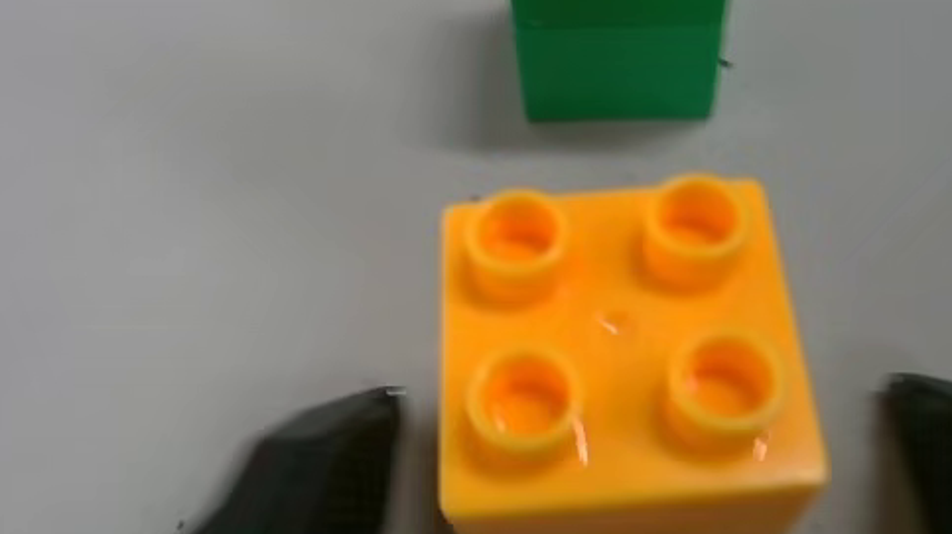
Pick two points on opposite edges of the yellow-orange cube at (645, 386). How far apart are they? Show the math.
Physical size ≈ 3.6 cm
Edge pixels: (439, 401), (807, 376)
Size in pixels = √((807 - 439)² + (401 - 376)²) = 369 px
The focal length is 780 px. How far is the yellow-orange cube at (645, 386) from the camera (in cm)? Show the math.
Distance = focal length × physical size / size in pixels = 780 × 3.6 / 369 = 7.6 cm
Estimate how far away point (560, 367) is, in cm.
7.1
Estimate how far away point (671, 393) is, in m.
0.07
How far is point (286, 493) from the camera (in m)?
0.08
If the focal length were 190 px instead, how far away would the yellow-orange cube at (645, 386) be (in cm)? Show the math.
Distance = focal length × physical size / size in pixels = 190 × 3.6 / 369 = 1.9 cm
